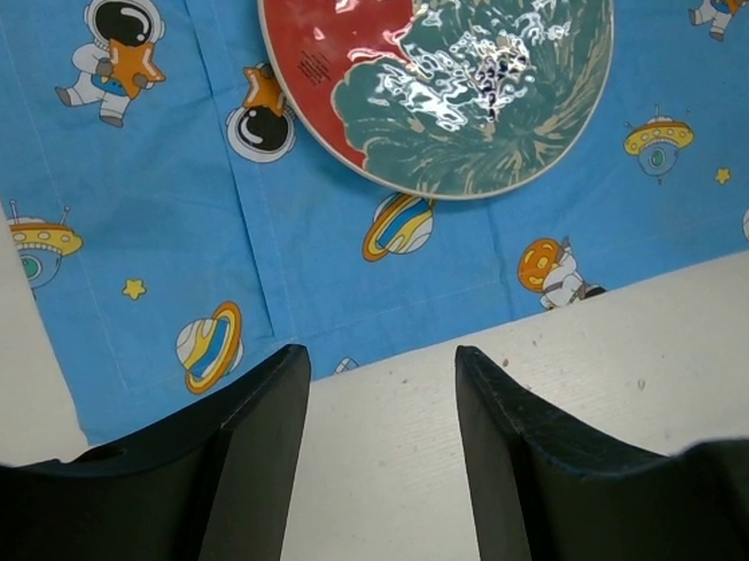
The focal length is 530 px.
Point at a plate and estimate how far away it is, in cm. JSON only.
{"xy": [450, 83], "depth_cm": 32.5}
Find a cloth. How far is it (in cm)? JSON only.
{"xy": [190, 237], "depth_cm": 30.5}
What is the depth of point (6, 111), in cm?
28.1
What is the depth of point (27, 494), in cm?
4.3
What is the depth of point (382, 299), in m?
0.332
